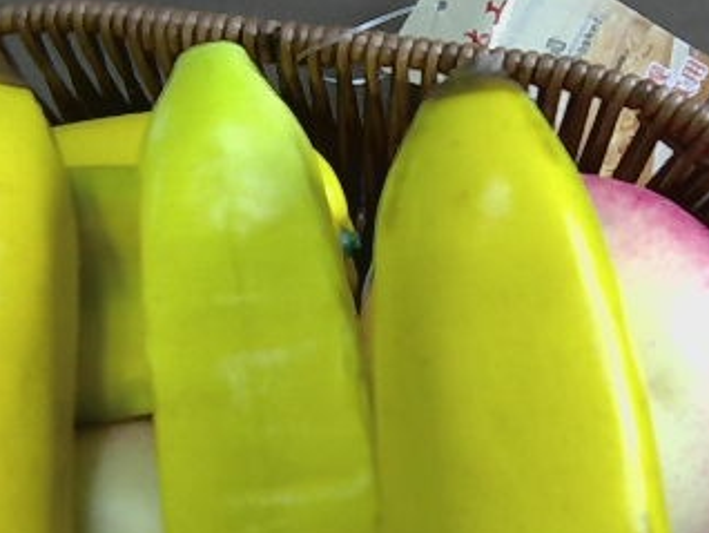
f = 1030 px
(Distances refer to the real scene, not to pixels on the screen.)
### Distance of the spot at (355, 320) relative to the spot at (344, 212)? Reply in plain English.
It's about 2.3 in.

### Which would the camera see as farther away: the spot at (355, 320) or the spot at (241, 34)? Reply in plain English.
The more distant is the spot at (241, 34).

### In this picture, how far from the camera is the spot at (516, 449)? Reply in plain English.
About 5.0 in from the camera.

